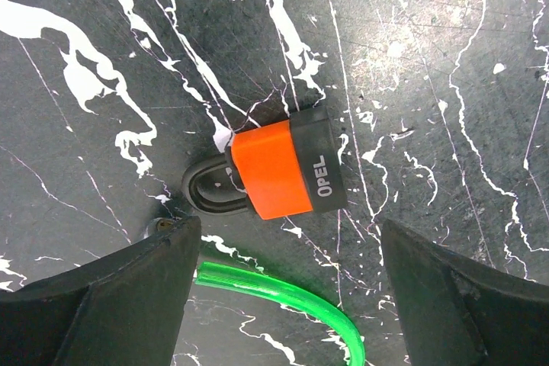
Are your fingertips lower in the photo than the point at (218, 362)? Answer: No.
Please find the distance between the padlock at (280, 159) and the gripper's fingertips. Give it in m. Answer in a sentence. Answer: The gap from the gripper tips to the padlock at (280, 159) is around 0.034 metres.
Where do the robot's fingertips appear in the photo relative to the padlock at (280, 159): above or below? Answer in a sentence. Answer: The robot's fingertips appear below the padlock at (280, 159) in the photo.
